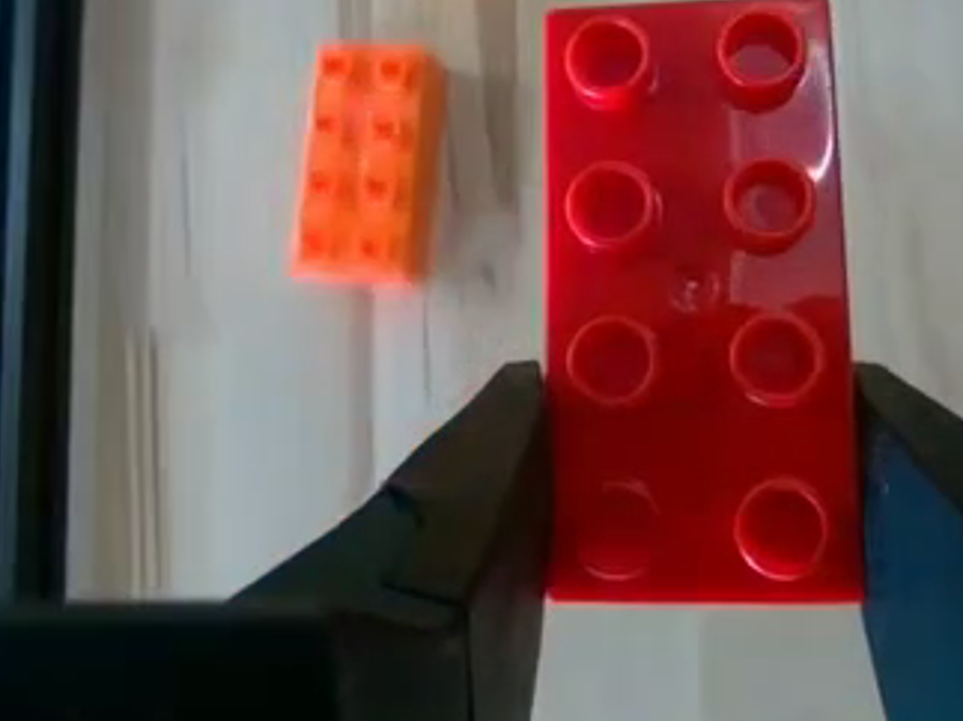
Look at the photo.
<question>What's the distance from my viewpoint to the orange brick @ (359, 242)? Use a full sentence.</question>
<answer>The orange brick @ (359, 242) lies at roughly 254 millimetres from the camera.</answer>
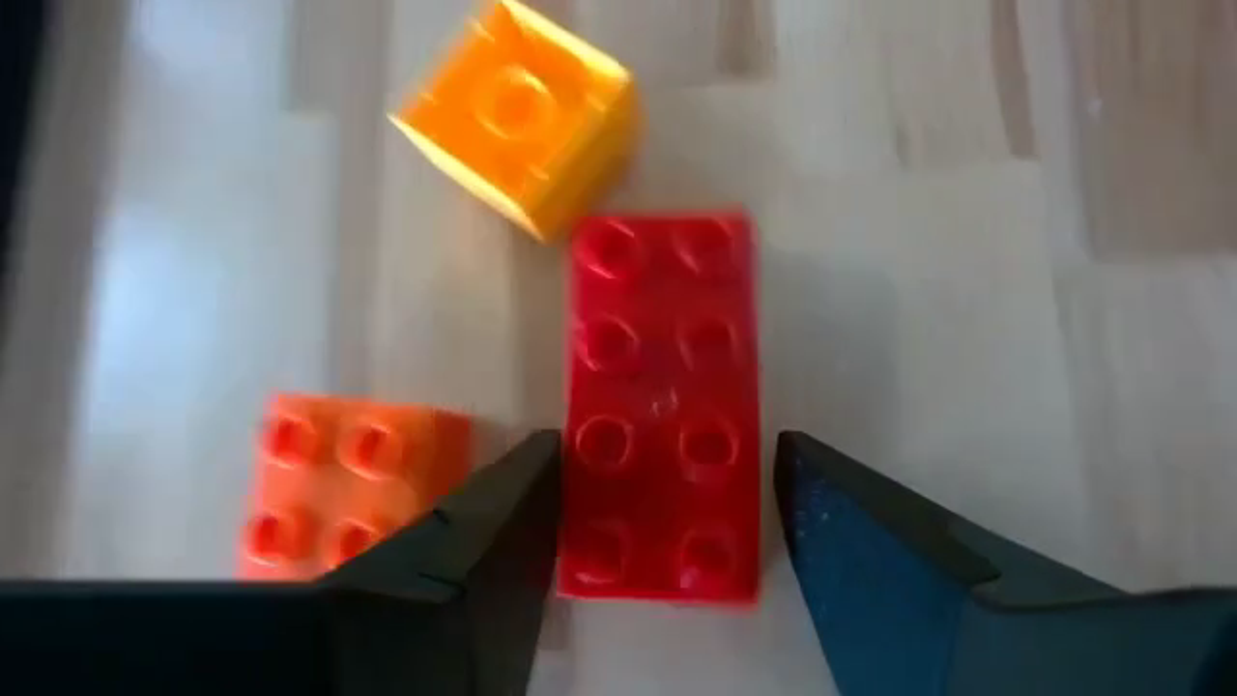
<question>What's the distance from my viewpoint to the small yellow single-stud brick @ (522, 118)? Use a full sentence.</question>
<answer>The small yellow single-stud brick @ (522, 118) lies at roughly 112 millimetres from the camera.</answer>
